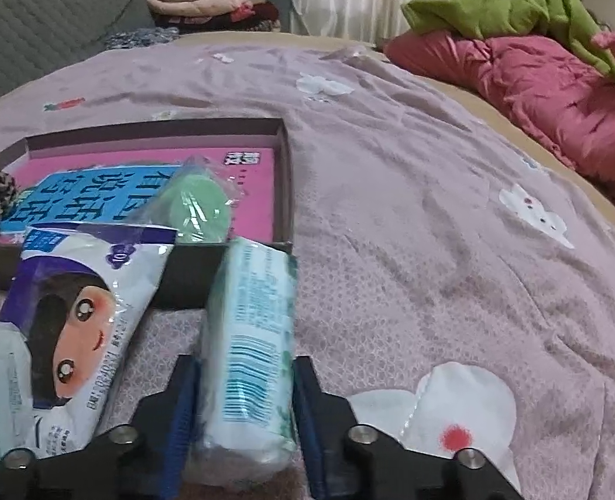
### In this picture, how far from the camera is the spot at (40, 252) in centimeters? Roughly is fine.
12 cm

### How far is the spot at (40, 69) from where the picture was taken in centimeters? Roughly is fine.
77 cm

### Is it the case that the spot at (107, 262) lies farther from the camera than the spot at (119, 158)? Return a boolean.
false

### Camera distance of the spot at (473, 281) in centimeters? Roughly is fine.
22 cm

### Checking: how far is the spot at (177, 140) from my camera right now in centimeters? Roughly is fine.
34 cm

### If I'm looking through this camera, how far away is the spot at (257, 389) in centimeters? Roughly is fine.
9 cm

